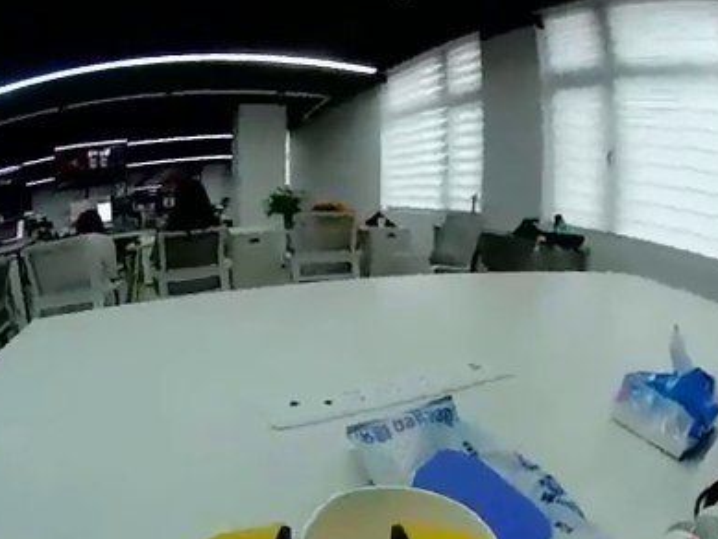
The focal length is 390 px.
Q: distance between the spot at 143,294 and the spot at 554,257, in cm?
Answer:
Roughly 263.9 cm
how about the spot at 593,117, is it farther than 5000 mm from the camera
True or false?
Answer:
False
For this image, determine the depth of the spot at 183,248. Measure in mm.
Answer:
Roughly 2401 mm
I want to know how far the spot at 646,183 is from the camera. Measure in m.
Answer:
Roughly 1.869 m
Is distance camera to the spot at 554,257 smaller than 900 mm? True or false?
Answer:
False
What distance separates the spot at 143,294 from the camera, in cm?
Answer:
Roughly 237.2 cm
